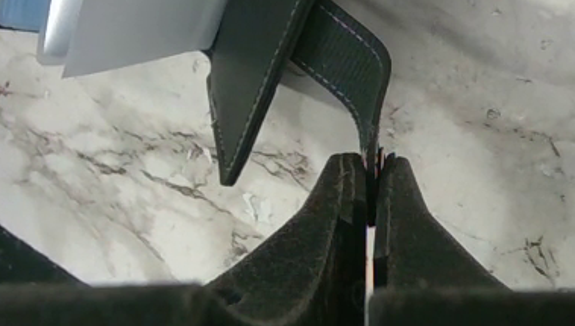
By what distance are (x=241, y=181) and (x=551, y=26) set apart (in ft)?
0.437

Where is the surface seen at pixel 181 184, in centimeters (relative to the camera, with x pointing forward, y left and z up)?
(28.1, 4.1, -0.8)

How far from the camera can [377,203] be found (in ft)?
0.378

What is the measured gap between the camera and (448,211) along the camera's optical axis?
210mm

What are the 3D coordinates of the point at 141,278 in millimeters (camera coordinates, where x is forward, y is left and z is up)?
(314, 62, -50)

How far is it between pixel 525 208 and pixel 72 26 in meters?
0.142

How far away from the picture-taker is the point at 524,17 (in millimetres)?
176

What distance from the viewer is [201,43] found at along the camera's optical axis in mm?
222

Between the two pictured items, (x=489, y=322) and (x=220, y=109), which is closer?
(x=489, y=322)

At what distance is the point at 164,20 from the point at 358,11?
6.0cm

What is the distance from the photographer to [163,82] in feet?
0.884

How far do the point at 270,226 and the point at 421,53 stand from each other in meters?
0.095

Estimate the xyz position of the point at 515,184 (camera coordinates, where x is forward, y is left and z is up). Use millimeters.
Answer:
(193, -69, -7)

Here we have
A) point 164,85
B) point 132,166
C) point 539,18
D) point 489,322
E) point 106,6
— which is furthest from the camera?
point 132,166

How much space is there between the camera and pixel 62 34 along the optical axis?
19.6 centimetres

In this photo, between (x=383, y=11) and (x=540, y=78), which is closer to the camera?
(x=540, y=78)

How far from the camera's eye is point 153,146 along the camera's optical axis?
0.931 feet

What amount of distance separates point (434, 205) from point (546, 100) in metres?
0.053

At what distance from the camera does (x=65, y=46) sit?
19.9cm

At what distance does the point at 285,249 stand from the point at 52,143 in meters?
0.254

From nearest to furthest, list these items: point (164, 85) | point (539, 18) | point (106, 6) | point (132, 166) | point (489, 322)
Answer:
point (489, 322) < point (539, 18) < point (106, 6) < point (164, 85) < point (132, 166)

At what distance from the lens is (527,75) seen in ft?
0.592

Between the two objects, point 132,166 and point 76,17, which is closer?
point 76,17
